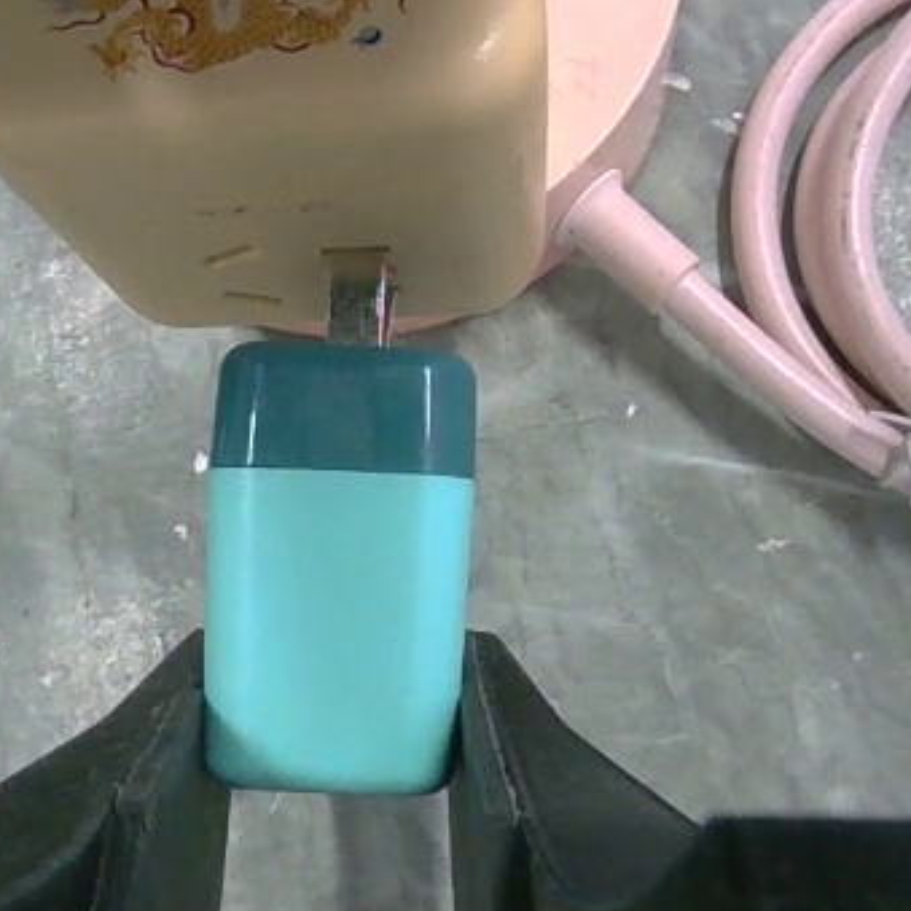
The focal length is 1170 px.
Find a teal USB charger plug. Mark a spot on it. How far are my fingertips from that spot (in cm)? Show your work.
Where the fingertips would meet: at (352, 654), depth: about 14.9 cm
Teal USB charger plug: at (348, 420), depth: about 11.9 cm
Forward = object depth - fingertip depth = 11.9 - 14.9 = -3.0 cm
Right of the fingertips: about 0.1 cm
Down from the fingertips: about -2.8 cm
Distance = sqrt(forward^2 + right^2 + down^2) = sqrt((-3.0)^2 + 0.1^2 + (-2.8)^2) = 4.1 cm
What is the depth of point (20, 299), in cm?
19.7
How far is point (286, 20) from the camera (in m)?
0.100
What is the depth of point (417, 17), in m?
0.100
